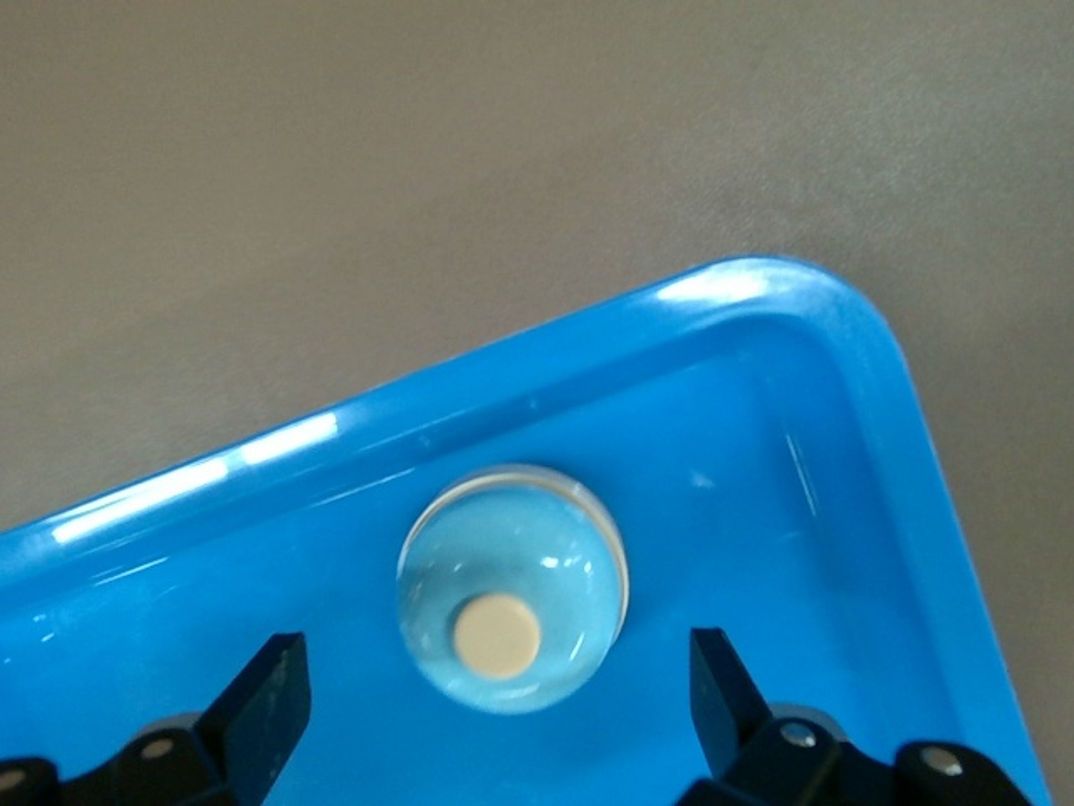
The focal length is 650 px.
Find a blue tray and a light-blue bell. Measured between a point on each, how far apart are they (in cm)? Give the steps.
Blue tray: pixel (789, 286), depth ≈ 14.9 cm
Light-blue bell: pixel (512, 588), depth ≈ 15.2 cm
Gap in the image plane ≈ 9.5 cm
Depth gap = 15.2 - 14.9 = 0.3 cm
Total distance = sqrt(gap in the image plane^2 + depth gap^2) = sqrt(9.5^2 + 0.3^2) = 9.5 cm
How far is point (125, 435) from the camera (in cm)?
19.6
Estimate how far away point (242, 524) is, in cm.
19.0
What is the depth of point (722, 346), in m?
0.169
